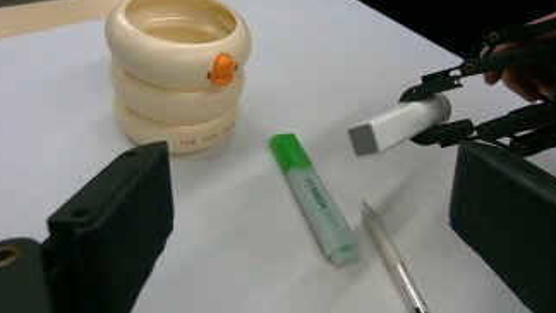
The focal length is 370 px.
Tell me how wide the highlighter is. Tell me briefly. -> My estimate is 2.4 cm.
Length of the highlighter? Tell me briefly. -> close to 11.9 cm
Estimate depth: the highlighter. Tell me briefly. -> Looks like 26.3 cm.
